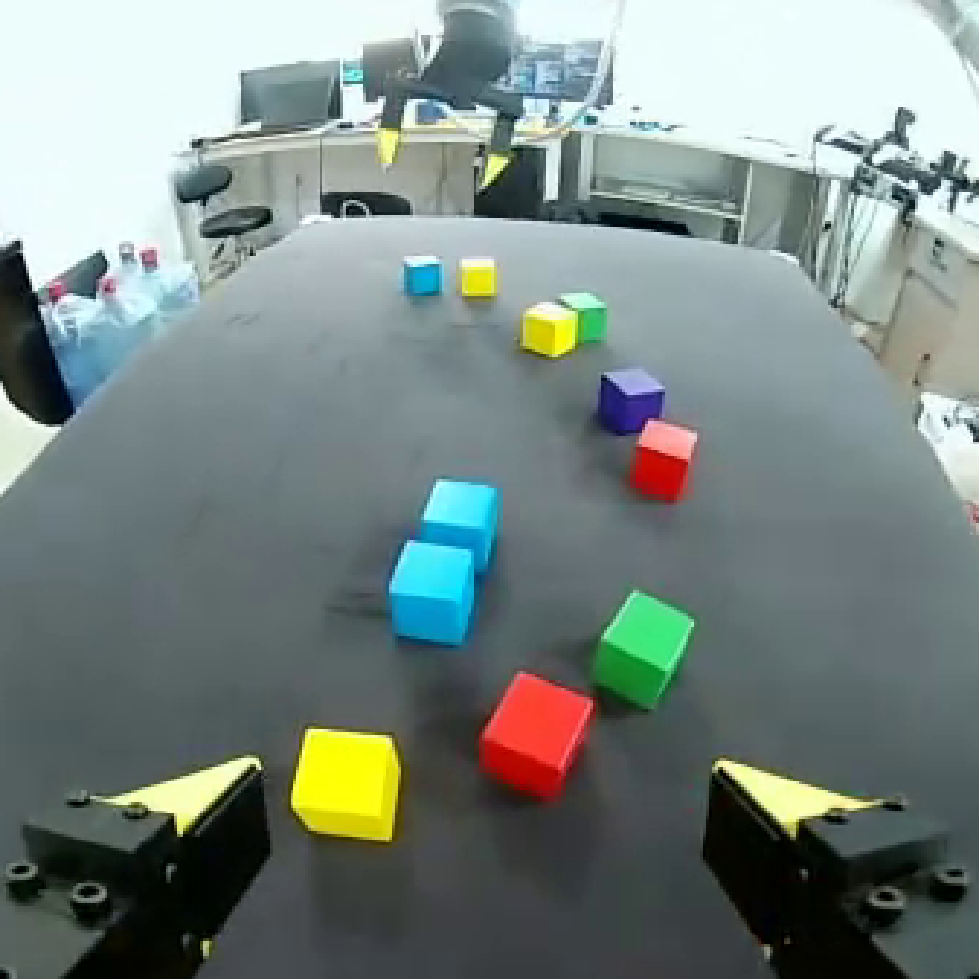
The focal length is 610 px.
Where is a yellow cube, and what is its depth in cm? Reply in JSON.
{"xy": [350, 774], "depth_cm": 19.1}
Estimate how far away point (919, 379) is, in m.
1.62
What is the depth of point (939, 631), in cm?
26.4
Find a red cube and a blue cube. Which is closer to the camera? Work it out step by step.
Red cube: pixel (535, 730), depth ≈ 20.5 cm
Blue cube: pixel (434, 579), depth ≈ 25.3 cm
Compare the depths: 20.5 < 25.3
Closer: red cube
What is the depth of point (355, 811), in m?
0.18
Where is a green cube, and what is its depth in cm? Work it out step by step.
Pixel: (646, 637)
Endpoints: (619, 695), (663, 606)
Size in pixels = √((663 - 619)² + (695 - 606)²) = 99 px
Real size ≈ 4.0 cm
Depth = focal length · real size / size in pixels = 610 · 4.0 / 99 = 24.6 cm
